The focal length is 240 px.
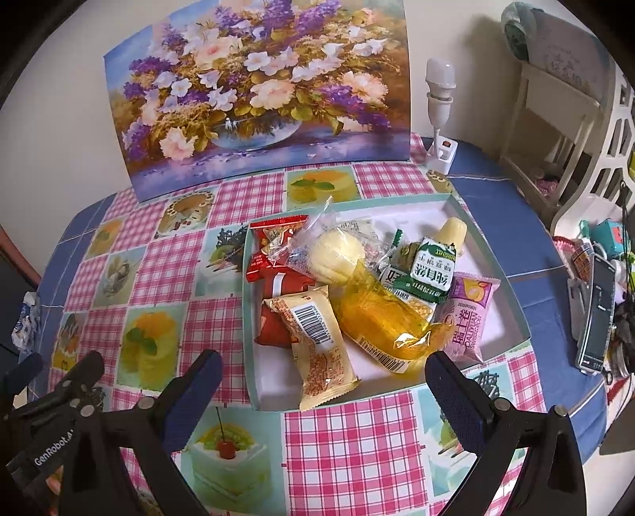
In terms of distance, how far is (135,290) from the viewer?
0.29 meters

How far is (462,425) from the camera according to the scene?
2.55 inches

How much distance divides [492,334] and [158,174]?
0.62 m

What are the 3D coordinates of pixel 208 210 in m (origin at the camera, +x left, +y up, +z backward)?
(0.190, 0.116, -0.368)

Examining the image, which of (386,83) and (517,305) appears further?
(386,83)

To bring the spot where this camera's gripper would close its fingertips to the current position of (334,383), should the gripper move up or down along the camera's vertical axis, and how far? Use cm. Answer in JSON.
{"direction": "down", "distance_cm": 4.4}

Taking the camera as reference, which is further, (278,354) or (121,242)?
(121,242)

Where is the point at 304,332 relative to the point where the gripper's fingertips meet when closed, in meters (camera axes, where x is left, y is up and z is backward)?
(0.014, -0.003, -0.052)

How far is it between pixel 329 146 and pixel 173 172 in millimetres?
315

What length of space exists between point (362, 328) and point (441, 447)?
14.5 cm

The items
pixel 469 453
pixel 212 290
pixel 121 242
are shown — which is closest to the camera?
pixel 469 453

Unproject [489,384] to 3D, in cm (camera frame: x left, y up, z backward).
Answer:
(-17.7, -11.0, -19.4)

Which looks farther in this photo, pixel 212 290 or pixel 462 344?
pixel 212 290

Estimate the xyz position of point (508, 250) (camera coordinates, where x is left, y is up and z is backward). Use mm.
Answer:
(-278, 44, -282)

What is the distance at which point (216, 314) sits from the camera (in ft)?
0.87

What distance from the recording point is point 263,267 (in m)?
0.25

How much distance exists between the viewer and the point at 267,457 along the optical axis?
17.7cm

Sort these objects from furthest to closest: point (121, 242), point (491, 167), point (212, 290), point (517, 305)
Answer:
1. point (491, 167)
2. point (121, 242)
3. point (212, 290)
4. point (517, 305)

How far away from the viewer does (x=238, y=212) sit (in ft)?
1.17

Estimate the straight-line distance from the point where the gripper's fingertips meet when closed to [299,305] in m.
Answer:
0.07

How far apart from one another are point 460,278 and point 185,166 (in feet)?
1.63

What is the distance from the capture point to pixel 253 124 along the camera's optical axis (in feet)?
1.15

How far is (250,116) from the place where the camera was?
0.34 metres

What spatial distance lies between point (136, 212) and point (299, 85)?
1.367 feet

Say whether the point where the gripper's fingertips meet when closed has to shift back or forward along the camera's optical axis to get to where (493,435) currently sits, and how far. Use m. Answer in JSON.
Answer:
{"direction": "back", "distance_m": 0.082}

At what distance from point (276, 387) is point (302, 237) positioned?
149 millimetres

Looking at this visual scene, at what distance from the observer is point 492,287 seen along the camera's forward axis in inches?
8.33
